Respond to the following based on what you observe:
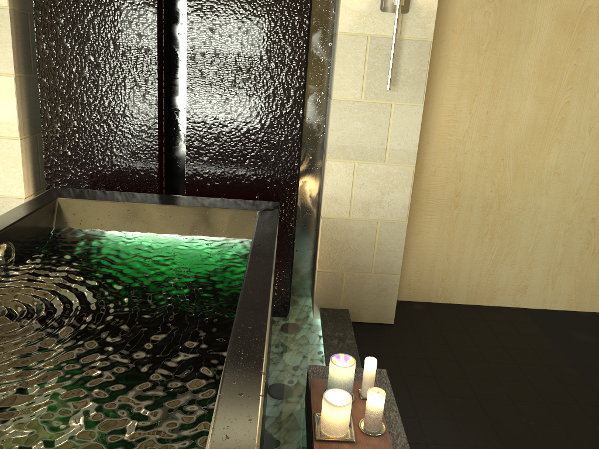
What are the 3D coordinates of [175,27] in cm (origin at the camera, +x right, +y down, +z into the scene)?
(-66, -101, 276)

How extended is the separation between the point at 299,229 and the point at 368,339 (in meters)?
0.76

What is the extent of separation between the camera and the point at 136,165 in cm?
269

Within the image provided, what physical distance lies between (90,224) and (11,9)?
1.14m

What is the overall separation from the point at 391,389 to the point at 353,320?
924 millimetres

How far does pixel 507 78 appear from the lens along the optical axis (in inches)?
114

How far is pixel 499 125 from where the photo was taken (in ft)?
9.71

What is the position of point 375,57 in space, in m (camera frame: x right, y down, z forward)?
(0.37, -0.78, 2.53)

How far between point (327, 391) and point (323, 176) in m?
1.36

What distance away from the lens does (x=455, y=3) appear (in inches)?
109

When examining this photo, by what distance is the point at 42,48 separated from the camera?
252 centimetres

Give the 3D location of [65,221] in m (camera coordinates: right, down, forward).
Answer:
(-1.01, 0.02, 2.25)

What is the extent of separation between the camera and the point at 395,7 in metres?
2.46

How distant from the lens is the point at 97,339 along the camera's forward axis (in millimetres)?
1411

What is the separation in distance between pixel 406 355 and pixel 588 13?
208 cm

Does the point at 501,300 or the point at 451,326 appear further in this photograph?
the point at 501,300

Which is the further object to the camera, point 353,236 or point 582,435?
point 353,236

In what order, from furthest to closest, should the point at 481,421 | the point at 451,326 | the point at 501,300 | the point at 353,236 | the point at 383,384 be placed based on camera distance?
the point at 501,300
the point at 451,326
the point at 353,236
the point at 481,421
the point at 383,384

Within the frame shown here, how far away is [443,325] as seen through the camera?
298cm

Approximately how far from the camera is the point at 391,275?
2867 millimetres

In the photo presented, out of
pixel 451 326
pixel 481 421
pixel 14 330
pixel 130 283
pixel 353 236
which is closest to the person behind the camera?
pixel 14 330

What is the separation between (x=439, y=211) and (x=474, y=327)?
702 millimetres

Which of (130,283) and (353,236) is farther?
(353,236)
